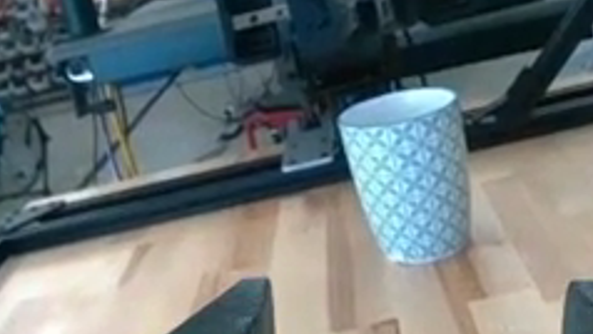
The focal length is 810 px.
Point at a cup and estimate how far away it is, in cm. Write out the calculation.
Pixel: (404, 145)
Endpoints: (357, 191), (464, 164)
Apparent span = √((464 - 357)² + (191 - 164)²) = 110 px
Physical span ≈ 6.1 cm
Distance = focal length · physical span / apparent span = 810 · 6.1 / 110 = 44.9 cm
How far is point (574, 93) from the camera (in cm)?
65.9
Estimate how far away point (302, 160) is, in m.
0.617
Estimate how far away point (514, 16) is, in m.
0.942
